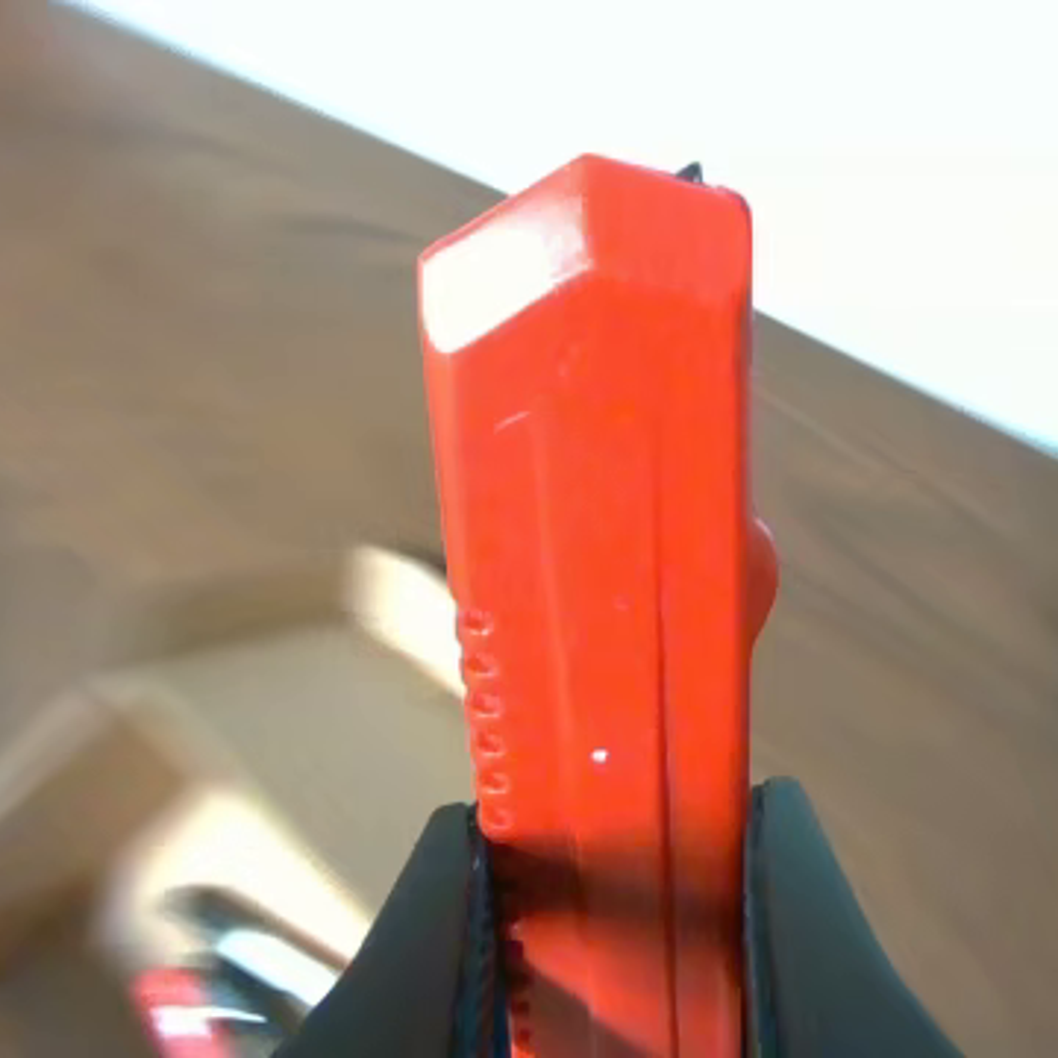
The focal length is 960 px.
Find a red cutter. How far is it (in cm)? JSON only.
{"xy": [586, 292], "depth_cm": 7.2}
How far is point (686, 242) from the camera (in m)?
0.073
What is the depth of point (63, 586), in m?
0.525
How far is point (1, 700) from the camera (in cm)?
49.3
